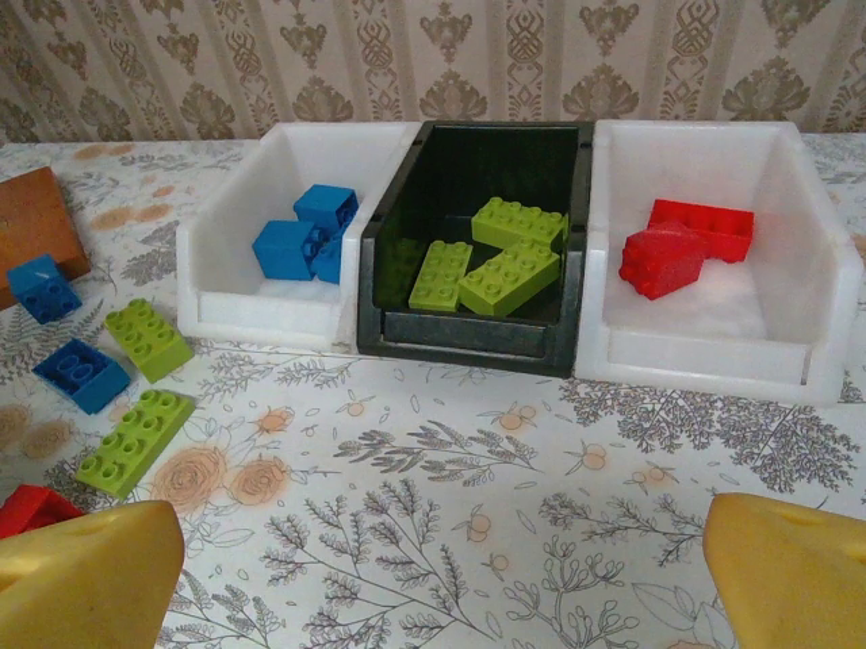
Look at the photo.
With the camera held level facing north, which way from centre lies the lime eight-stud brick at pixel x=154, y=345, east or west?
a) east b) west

b

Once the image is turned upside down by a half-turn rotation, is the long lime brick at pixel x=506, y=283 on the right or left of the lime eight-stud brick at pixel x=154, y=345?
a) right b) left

b

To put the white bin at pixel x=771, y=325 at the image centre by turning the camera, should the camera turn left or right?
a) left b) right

b

